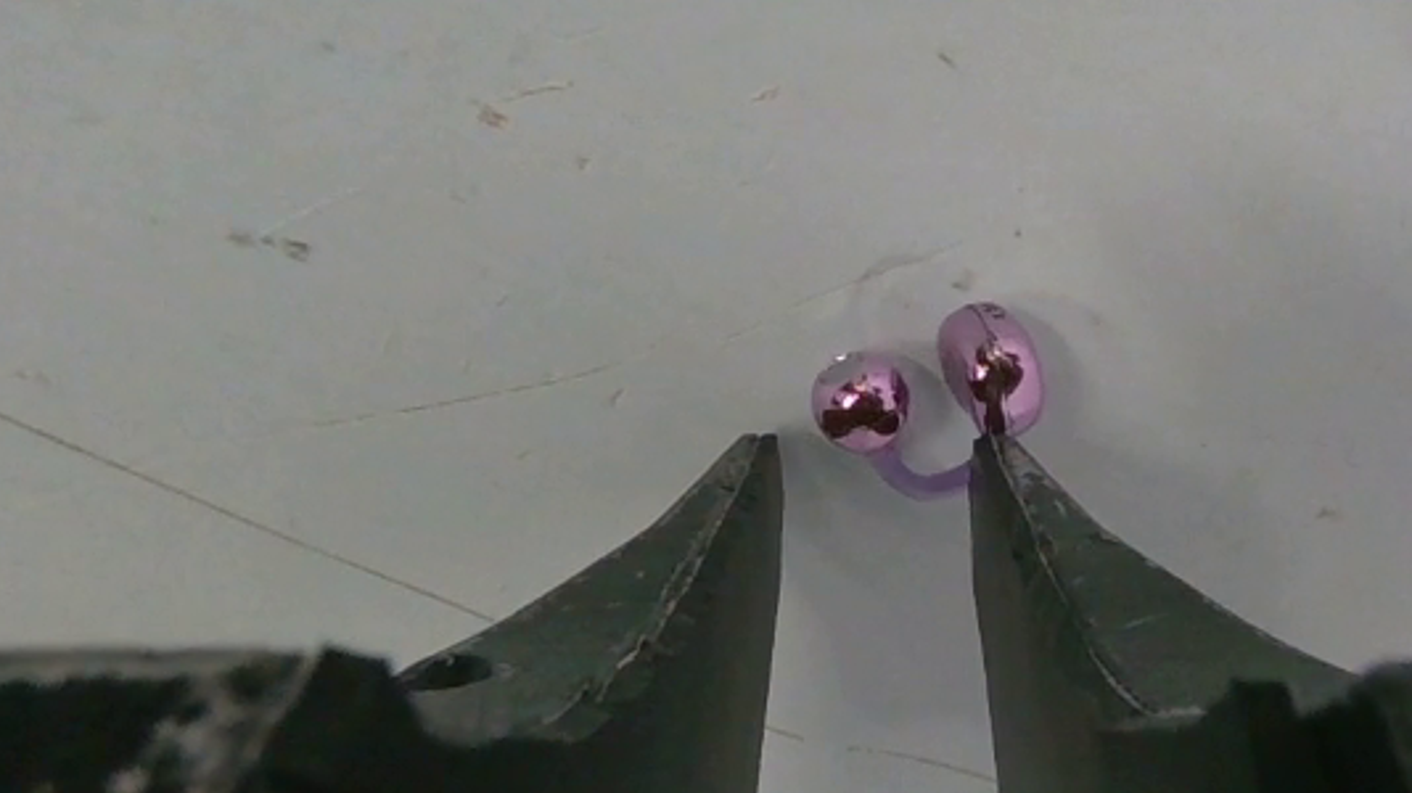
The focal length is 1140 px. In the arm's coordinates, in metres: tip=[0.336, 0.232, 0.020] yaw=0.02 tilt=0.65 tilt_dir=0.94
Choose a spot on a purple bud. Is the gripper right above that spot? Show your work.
Purple bud: pixel (860, 403)
Where the gripper would land: (855, 437)
Gap right in the picture ≈ 0.000 m
Gap up in the picture ≈ 0.005 m
Picture right, in the arm's axes = (cos(yaw), sin(yaw)) = (cos(0.02), sin(0.02)) = (1.000, 0.020)
Picture up, in the arm's axes = (-sin(yaw), cos(yaw)) = (-0.020, 1.000)
Move = gap right × picture right + gap up × picture up = 0.000 × (1.000, 0.020) + 0.005 × (-0.020, 1.000) = (0.000, 0.005) m
New position = tip + move = (0.336, 0.232) + (0.000, 0.005) = (0.336, 0.237) m
Distance to move = √(0.000² + 0.005²) = 0.005 m
Lined up (within 0.02 m)? 0.005 < 0.02, so yes
